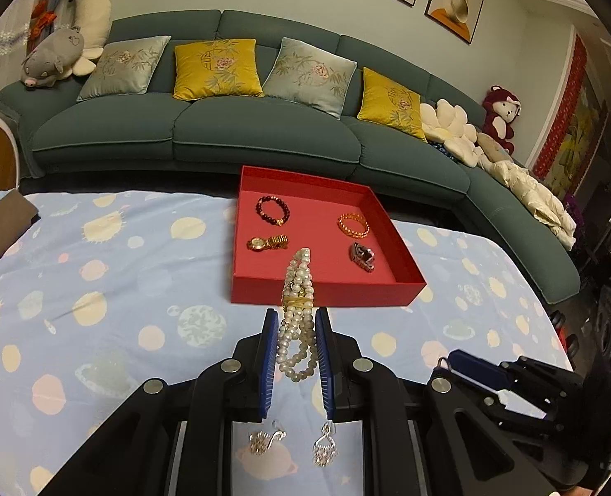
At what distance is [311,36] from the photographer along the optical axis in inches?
43.38

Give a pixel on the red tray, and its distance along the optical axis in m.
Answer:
[326, 296], 0.284 m

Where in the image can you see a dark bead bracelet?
(272,211)

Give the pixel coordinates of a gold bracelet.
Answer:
(353, 225)

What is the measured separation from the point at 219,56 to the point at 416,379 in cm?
135.1

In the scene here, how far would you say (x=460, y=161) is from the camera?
4.207 feet

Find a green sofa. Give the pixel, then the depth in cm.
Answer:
(264, 133), 81.8 cm

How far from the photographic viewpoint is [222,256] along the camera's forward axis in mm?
314

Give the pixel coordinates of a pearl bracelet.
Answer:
[298, 312]

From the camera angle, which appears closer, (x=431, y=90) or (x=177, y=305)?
(x=177, y=305)

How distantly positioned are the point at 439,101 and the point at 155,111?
5.499ft

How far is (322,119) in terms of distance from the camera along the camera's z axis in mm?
986

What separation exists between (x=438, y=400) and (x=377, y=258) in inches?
13.81

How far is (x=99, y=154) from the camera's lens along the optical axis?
2.183 feet

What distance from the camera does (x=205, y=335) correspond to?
23.3cm

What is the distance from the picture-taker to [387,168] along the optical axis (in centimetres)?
97.7

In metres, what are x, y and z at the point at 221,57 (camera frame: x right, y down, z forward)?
(-0.384, -0.898, 0.908)

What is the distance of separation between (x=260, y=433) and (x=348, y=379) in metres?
0.165

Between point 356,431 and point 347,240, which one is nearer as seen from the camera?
point 356,431

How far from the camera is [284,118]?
0.889 m

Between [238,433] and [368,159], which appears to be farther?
[368,159]

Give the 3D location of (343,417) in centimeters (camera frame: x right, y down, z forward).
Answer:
(1.2, 5.0, 6.3)

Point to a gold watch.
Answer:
(267,243)
